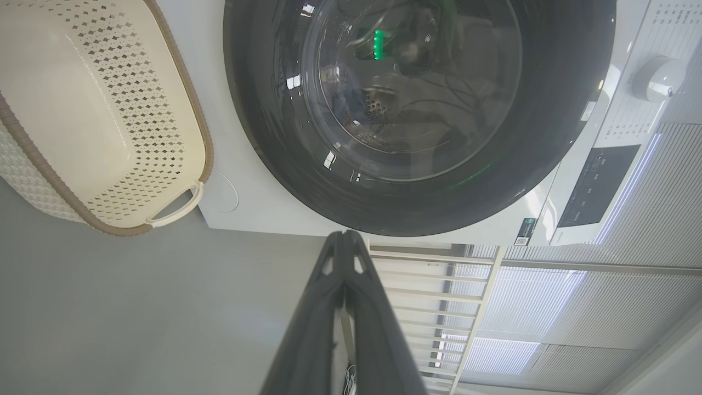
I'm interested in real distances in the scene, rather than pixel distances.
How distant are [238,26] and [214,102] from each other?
0.131 metres

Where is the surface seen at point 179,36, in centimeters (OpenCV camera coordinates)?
(-22.7, -20.6, 34.4)

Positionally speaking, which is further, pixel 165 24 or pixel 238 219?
pixel 238 219

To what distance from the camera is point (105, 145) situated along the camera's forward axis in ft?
1.305

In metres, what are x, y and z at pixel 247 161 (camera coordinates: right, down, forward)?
(-0.173, -0.050, 0.448)

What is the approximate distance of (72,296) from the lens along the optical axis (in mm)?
355

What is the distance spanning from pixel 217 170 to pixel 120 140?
145 mm

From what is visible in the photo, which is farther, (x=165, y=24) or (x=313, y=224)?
(x=313, y=224)

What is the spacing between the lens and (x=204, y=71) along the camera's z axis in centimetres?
37.0

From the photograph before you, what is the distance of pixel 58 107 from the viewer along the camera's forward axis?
34.8cm

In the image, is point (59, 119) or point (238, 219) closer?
point (59, 119)

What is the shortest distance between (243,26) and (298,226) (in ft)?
1.115

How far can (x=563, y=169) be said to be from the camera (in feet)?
1.231

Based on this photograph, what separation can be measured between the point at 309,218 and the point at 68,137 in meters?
0.377

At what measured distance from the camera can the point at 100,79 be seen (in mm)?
356

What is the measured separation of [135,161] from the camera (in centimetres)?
40.5

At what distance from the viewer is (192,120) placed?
40.1 cm

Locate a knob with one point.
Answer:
[655,79]
